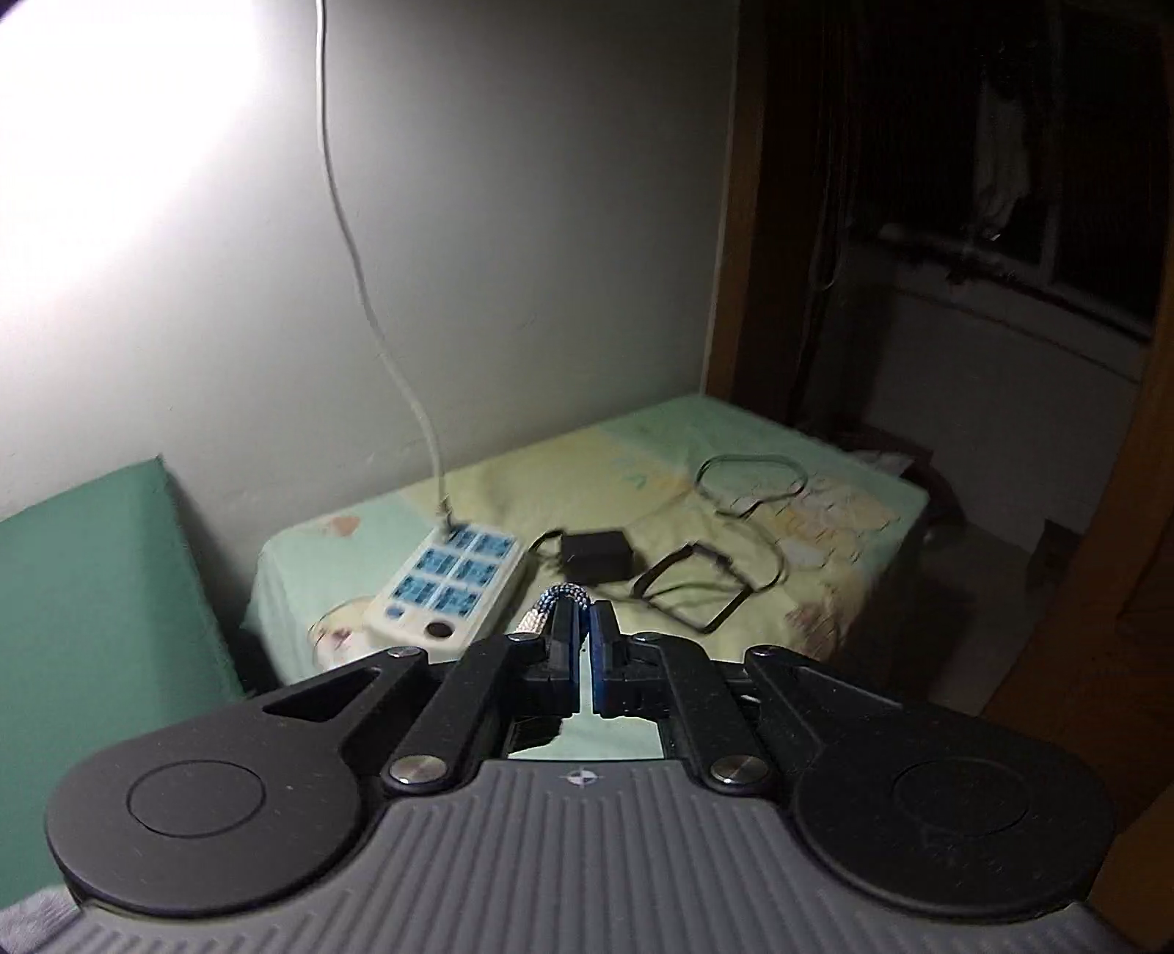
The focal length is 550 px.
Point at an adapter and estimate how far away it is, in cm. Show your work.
Pixel: (595, 555)
Opposite edges: (559, 562), (634, 556)
Span in pixels = sqrt((634 - 559)**2 + (562 - 556)**2) = 75 px
Real span ~ 7.1 cm
Depth = focal length * real span / span in pixels = 550 * 7.1 / 75 = 52.1 cm
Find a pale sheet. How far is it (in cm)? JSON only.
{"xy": [661, 500], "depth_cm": 67.0}
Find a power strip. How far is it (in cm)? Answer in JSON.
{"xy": [448, 580], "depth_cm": 46.2}
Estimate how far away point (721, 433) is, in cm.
86.6
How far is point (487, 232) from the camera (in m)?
0.622
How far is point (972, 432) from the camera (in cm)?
169.4
